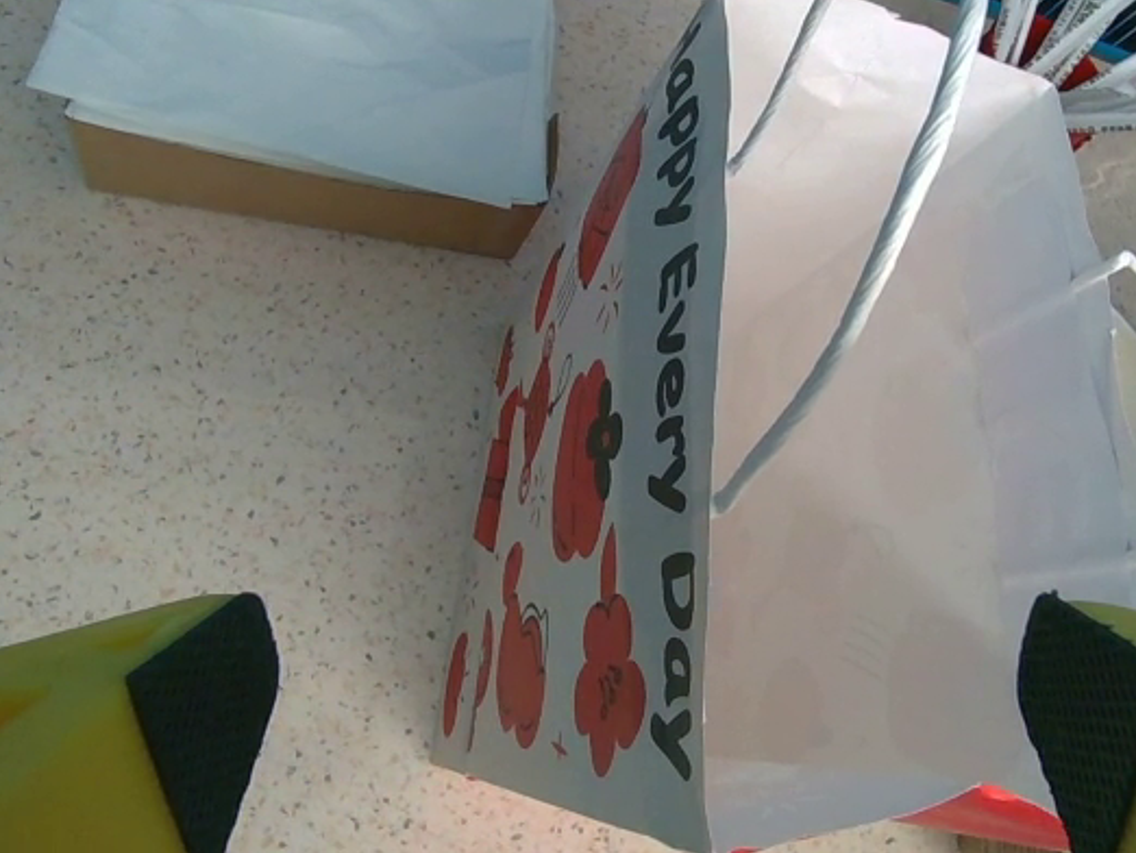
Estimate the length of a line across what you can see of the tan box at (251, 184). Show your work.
Actual size: about 20.0 cm
Opposite edges: (79, 153), (524, 235)
Apparent size = sqrt((524 - 79)^2 + (235 - 153)^2) = 452 px
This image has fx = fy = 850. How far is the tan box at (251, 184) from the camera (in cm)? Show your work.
Distance from the camera = focal length * actual size / apparent size = 850 * 20.0 / 452 = 37.6 cm
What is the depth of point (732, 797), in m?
0.166
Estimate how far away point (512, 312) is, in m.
0.436
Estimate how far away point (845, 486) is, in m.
0.308
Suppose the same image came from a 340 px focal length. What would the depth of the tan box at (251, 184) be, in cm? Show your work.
Distance from the camera = focal length * actual size / apparent size = 340 * 20.0 / 452 = 15.0 cm
